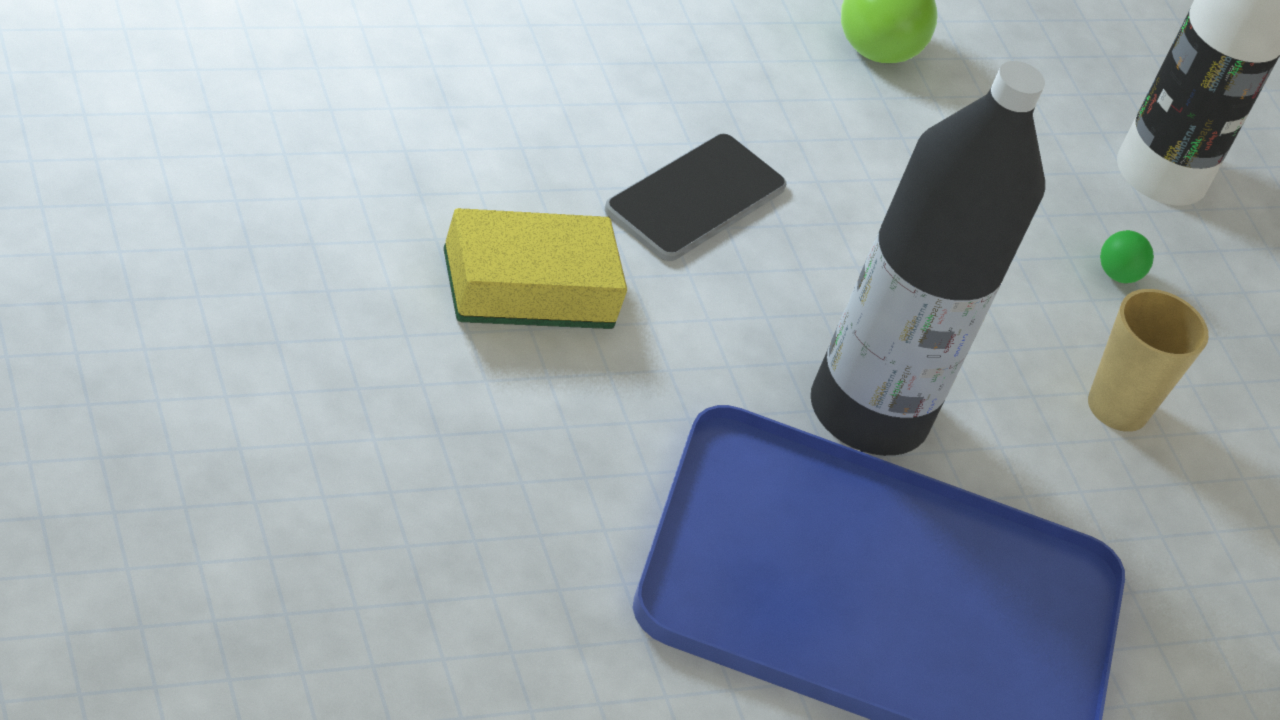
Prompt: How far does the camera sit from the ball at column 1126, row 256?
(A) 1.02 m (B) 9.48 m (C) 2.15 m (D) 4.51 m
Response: (C) 2.15 m

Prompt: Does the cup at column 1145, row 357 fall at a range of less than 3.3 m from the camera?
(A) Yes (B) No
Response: (A) Yes

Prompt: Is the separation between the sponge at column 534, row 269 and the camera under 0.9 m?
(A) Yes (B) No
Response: (B) No

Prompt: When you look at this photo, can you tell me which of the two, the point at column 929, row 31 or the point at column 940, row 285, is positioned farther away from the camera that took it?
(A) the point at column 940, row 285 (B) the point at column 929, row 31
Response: (B) the point at column 929, row 31

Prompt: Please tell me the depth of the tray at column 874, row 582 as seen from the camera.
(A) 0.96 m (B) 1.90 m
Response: (B) 1.90 m

